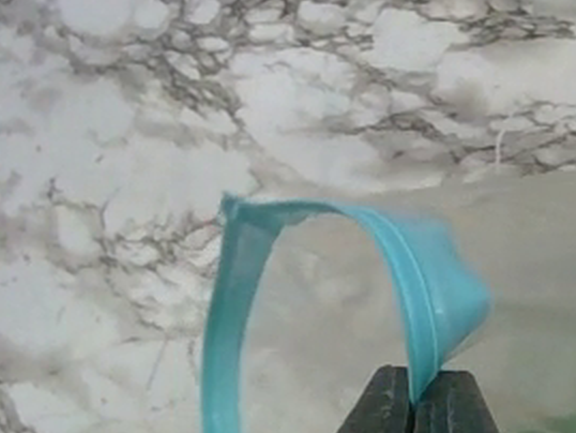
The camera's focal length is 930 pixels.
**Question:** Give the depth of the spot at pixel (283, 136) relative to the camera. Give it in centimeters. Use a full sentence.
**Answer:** The range from the camera to the spot at pixel (283, 136) is 55 cm.

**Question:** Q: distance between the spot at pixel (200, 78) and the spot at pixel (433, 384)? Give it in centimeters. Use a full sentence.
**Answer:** The Euclidean distance from the spot at pixel (200, 78) to the spot at pixel (433, 384) measures 49 cm.

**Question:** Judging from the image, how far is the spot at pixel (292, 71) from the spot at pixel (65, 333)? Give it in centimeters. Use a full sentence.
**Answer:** As the crow flies, the spot at pixel (292, 71) to the spot at pixel (65, 333) is 20 cm.

